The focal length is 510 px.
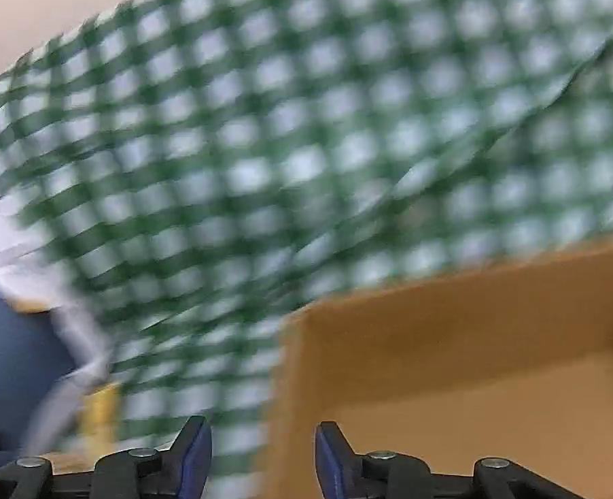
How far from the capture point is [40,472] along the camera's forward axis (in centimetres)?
7.9

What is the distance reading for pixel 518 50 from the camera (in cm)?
53.1

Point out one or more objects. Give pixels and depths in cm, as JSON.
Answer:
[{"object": "cardboard box", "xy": [506, 346], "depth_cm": 37.6}]

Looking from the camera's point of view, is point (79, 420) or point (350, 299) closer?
point (350, 299)

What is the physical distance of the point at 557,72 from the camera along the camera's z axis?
0.519m

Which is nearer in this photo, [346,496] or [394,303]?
[346,496]

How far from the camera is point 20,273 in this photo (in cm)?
55.4

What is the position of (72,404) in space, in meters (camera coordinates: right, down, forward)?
(-0.255, 0.165, 0.495)

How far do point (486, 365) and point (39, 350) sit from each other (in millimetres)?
482

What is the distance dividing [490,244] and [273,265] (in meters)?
0.260

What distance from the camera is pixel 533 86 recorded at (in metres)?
0.527

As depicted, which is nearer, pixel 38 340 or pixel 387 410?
pixel 387 410

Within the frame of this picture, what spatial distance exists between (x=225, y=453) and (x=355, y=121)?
1.262ft

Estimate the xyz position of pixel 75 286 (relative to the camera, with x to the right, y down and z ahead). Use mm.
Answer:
(-288, 42, 591)

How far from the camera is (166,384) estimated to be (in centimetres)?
53.7

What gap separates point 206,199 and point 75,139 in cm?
18.7

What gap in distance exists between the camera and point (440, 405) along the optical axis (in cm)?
38.0

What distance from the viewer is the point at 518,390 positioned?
0.368 metres
